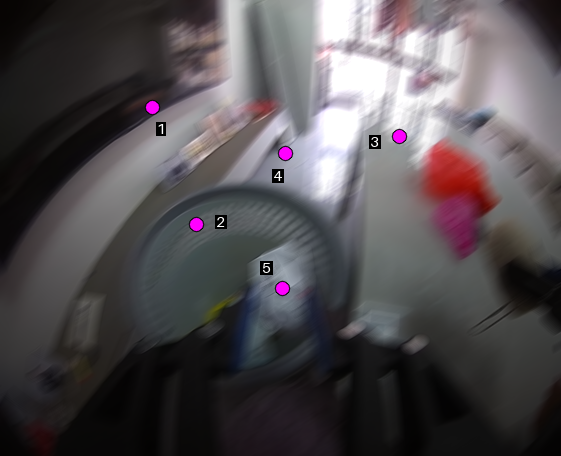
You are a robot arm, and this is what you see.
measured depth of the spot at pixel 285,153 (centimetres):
183.1
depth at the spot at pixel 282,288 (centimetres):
11.0
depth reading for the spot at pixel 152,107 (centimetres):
60.9
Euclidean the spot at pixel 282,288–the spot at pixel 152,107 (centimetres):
86.7
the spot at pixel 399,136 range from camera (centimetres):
41.9
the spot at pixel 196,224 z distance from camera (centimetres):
31.5
